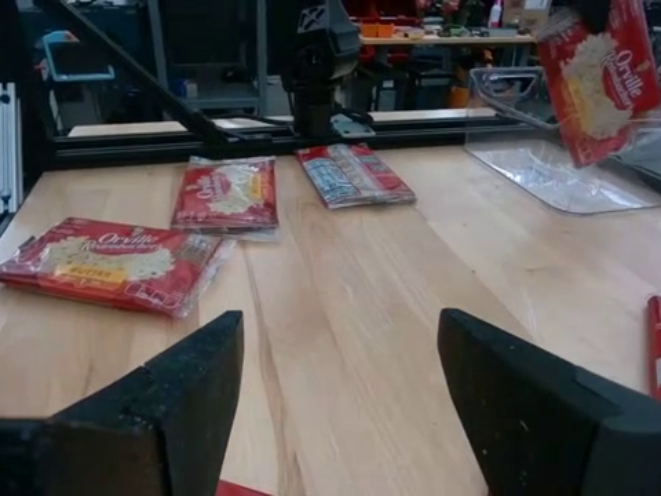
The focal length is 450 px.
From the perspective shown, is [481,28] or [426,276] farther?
[481,28]

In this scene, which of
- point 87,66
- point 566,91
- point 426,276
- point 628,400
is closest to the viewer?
point 628,400

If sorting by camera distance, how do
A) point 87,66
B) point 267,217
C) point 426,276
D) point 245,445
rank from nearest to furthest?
point 245,445
point 426,276
point 267,217
point 87,66

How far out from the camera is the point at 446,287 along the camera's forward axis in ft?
1.214

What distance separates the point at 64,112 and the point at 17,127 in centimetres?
224.8

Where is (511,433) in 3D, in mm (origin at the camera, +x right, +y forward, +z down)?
(31, 79, 32)

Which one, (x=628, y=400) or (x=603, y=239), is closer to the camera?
(x=628, y=400)

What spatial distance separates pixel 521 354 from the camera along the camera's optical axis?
8.1cm

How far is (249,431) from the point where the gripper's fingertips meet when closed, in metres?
0.165

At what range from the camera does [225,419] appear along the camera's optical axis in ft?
0.286

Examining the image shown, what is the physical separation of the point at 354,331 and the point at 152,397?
0.263 metres

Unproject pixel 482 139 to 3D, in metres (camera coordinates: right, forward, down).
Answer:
(0.199, 0.603, -0.142)

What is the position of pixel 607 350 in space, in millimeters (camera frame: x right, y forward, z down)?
(191, 320, 71)

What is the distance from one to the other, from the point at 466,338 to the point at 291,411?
18.9cm

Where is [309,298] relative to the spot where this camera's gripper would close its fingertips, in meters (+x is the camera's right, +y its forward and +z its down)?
(-0.019, 0.237, 0.020)

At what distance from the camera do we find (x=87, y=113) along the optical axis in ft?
7.564

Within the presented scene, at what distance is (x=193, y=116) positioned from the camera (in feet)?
1.780

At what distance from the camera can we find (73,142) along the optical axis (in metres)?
0.553

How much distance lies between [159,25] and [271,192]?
2158mm

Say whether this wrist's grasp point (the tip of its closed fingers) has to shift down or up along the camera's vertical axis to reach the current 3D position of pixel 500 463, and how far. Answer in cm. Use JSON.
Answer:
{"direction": "down", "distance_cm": 2.0}

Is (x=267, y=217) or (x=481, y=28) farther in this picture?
(x=481, y=28)

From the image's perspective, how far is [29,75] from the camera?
468 mm

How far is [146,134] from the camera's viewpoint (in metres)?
0.588

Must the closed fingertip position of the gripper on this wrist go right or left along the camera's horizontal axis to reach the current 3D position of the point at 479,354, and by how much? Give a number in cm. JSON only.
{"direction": "right", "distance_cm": 2.6}

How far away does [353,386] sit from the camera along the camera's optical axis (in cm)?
27.7

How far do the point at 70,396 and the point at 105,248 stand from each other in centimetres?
14.3

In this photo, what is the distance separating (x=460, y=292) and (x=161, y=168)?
388 mm
